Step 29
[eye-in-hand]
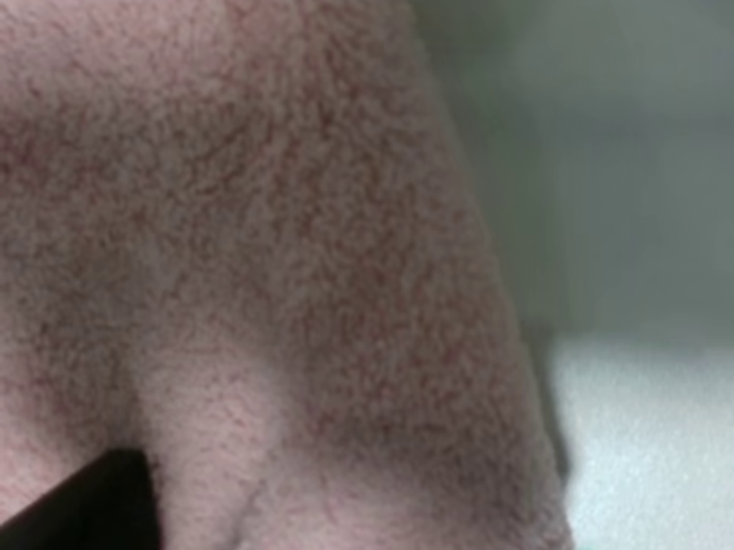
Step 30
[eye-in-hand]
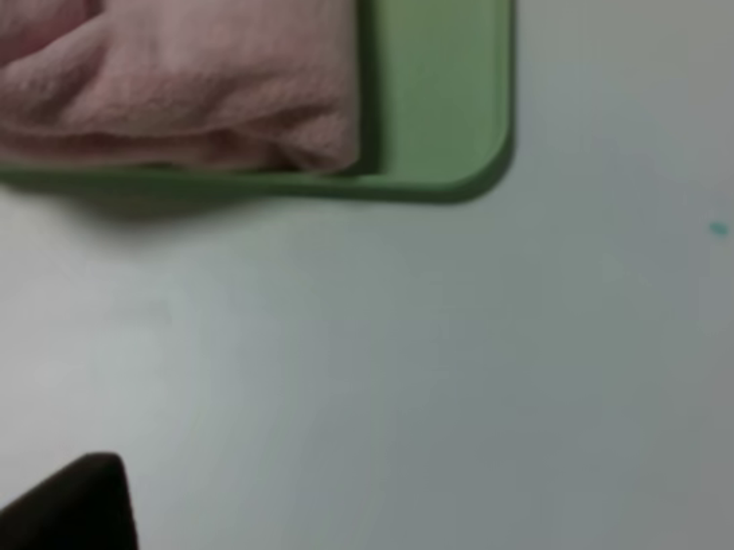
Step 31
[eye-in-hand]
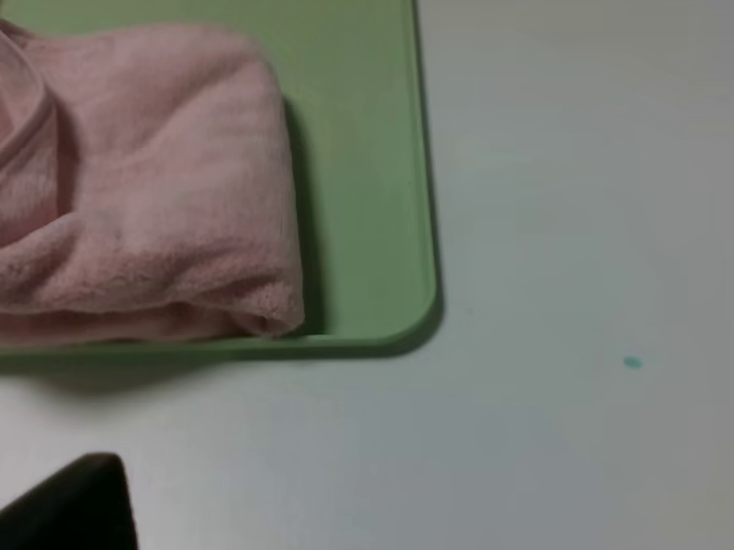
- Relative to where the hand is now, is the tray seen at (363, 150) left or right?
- left
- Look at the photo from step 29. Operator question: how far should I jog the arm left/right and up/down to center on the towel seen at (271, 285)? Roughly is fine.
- Adjust 3 cm left and 4 cm up.
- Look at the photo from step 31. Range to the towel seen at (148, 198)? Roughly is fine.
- 37 cm from the camera.
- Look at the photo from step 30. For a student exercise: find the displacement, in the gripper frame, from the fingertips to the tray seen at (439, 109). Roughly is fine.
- The tray seen at (439, 109) is 0 cm left, 1 cm up and 29 cm forward.
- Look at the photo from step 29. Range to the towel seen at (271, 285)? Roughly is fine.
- The camera is 11 cm from the towel seen at (271, 285).
